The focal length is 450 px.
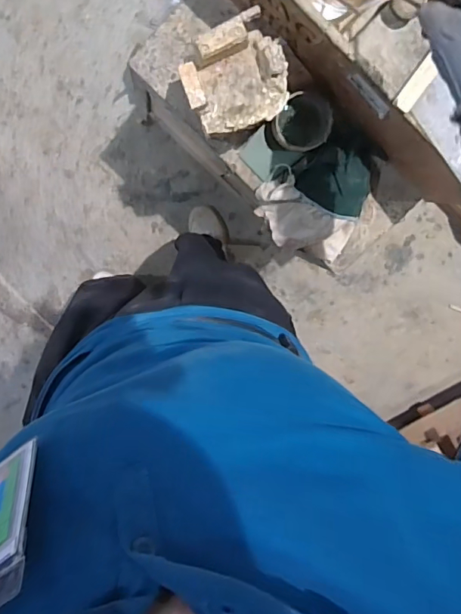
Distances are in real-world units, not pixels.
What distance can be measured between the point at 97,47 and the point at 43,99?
8.32 inches

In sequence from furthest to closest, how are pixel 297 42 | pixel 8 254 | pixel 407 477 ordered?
pixel 8 254 → pixel 297 42 → pixel 407 477

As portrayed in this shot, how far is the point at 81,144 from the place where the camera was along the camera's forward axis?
122.4 centimetres

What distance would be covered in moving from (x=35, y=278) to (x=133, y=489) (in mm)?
1279

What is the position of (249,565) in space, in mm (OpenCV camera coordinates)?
(7, 107, 214)

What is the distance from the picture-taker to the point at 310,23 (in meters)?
0.519

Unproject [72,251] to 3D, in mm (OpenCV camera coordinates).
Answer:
(-482, -174, 1323)

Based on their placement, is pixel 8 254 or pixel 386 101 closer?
pixel 386 101

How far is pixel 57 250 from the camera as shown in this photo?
131.9cm

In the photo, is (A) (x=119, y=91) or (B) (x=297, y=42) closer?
(B) (x=297, y=42)

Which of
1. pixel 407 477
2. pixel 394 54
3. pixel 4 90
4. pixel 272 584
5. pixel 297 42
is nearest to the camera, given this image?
pixel 272 584

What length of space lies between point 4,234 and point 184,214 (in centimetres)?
55.5

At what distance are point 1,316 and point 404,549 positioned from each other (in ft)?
4.729

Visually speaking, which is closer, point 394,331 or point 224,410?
point 224,410

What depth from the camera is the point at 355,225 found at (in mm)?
742

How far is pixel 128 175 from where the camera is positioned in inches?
49.60

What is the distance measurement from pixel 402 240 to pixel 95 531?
1318 mm

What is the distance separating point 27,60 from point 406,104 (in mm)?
1096

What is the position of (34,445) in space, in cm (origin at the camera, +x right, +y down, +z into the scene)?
(-11.1, 7.5, 25.7)

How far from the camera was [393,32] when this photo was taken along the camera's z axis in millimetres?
511

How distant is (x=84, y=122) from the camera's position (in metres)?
1.206

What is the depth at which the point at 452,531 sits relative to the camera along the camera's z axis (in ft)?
0.691

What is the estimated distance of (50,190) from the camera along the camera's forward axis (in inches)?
49.49
